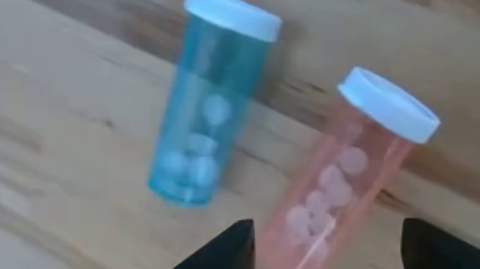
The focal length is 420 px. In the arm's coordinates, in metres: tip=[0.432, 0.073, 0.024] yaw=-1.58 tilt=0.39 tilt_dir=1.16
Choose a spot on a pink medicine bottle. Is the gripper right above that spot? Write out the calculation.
Pink medicine bottle: at (314, 225)
Where the gripper would land: (357, 205)
Error right in the image ≈ -0.014 m
Error up in the image ≈ -0.008 m
Image right, in the arm's axes = (cos(yaw), sin(yaw)) = (cos(-1.58), sin(-1.58)) = (-0.009, -1.000)
Image up, in the arm's axes = (-sin(yaw), cos(yaw)) = (1.000, -0.009)
Move = error right * image right + error up * image up = -0.014 * (-0.009, -1.000) + (-0.008) * (1.000, -0.009) = (-0.008, 0.014) m
Goal = tip + move = (0.432, 0.073) + (-0.008, 0.014) = (0.424, 0.087) m
Distance to move = sqrt((-0.008)^2 + 0.014^2) = 0.016 m
Lined up (within 0.02 m)? 0.016 < 0.02, so yes
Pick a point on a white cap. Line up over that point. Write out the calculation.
White cap: at (225, 10)
Where the gripper would land: (357, 205)
Error right in the image ≈ -0.037 m
Error up in the image ≈ 0.059 m
Image right, in the arm's axes = (cos(yaw), sin(yaw)) = (cos(-1.58), sin(-1.58)) = (-0.009, -1.000)
Image up, in the arm's axes = (-sin(yaw), cos(yaw)) = (1.000, -0.009)
Move = error right * image right + error up * image up = -0.037 * (-0.009, -1.000) + 0.059 * (1.000, -0.009) = (0.059, 0.036) m
Goal = tip + move = (0.432, 0.073) + (0.059, 0.036) = (0.491, 0.109) m
Distance to move = sqrt(0.059^2 + 0.036^2) = 0.069 m
Lined up before moving (within 0.02 m)? 0.069 >= 0.02, so no
